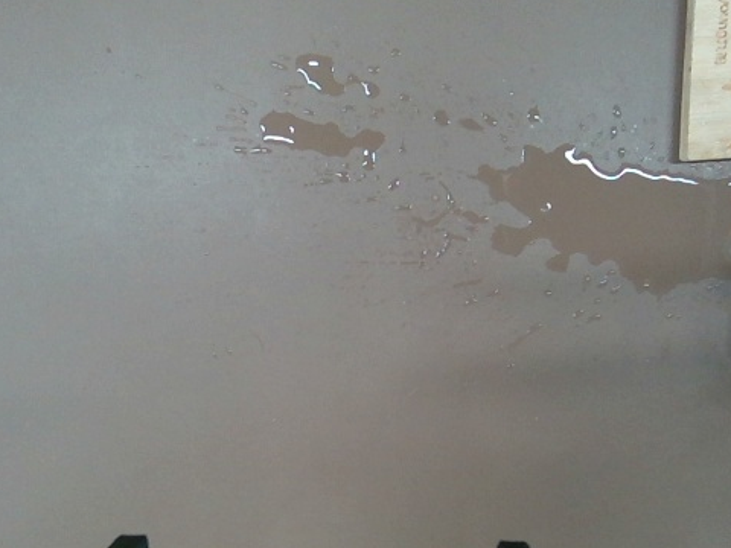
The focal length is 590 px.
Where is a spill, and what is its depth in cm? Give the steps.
Location: (663, 226)
Opposite edges: (490, 194), (729, 244)
Apparent span = √((729 - 490)² + (244 - 194)²) = 244 px
Real span ≈ 25.3 cm
Depth = focal length · real span / apparent span = 590 · 25.3 / 244 = 61.2 cm
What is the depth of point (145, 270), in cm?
60.3
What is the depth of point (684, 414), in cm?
64.4
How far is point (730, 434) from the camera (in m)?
0.649
